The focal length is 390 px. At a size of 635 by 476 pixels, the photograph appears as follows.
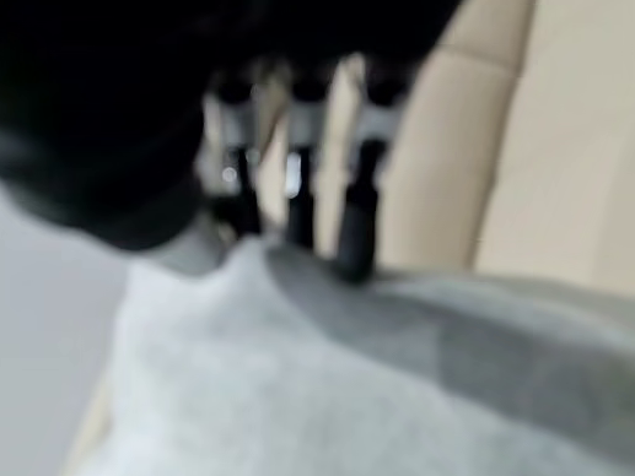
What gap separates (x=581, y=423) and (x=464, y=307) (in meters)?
0.033

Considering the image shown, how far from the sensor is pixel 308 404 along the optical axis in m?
0.089

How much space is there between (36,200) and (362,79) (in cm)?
7.2

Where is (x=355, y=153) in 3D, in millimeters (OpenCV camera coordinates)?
(10, -23, 109)

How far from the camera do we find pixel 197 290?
102mm

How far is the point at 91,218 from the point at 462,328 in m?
0.086

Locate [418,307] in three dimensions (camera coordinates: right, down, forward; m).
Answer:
(0.025, 0.018, 0.102)

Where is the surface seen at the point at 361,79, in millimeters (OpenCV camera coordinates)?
(10, -37, 93)

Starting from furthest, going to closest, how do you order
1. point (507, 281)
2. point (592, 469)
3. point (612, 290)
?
point (612, 290)
point (507, 281)
point (592, 469)

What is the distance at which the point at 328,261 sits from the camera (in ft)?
0.356

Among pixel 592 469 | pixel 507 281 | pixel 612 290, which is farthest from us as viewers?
pixel 612 290

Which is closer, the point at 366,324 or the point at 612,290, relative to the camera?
the point at 366,324

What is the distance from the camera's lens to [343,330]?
0.096 meters

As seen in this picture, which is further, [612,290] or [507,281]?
[612,290]

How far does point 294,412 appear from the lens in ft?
0.288

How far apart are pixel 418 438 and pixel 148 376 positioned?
66 millimetres

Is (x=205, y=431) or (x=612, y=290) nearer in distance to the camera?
(x=205, y=431)

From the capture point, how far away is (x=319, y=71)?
0.320 ft

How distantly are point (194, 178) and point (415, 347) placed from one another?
64mm

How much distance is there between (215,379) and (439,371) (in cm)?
5.3

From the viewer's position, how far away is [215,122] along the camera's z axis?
4.73 inches

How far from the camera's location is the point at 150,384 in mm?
95

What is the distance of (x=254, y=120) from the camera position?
4.45 inches
